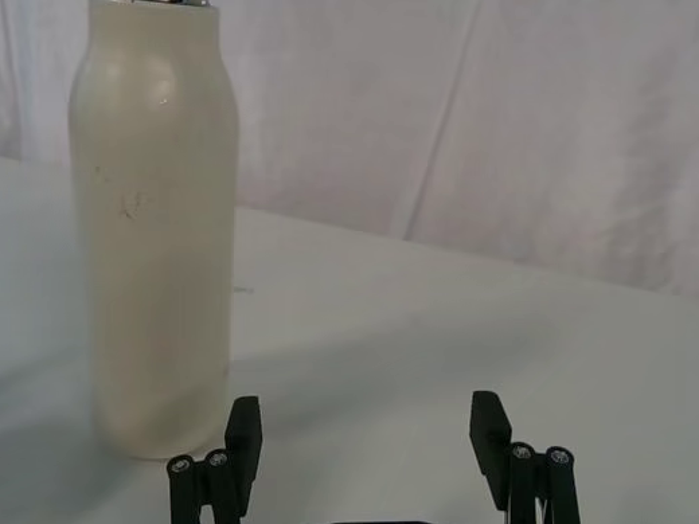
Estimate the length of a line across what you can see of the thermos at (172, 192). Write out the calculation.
Real span ≈ 6.0 cm
Edges: (75, 192), (234, 192)
Apparent span = 234 - 75 = 159 px
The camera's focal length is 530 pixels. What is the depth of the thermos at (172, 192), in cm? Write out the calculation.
Depth = focal length · real span / apparent span = 530 · 6.0 / 159 = 20.0 cm
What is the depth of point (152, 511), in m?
0.23
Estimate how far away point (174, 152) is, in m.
0.19
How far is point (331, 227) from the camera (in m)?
0.56
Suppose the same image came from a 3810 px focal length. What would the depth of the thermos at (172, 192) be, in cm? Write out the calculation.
Depth = focal length · real span / apparent span = 3810 · 6.0 / 159 = 143.8 cm
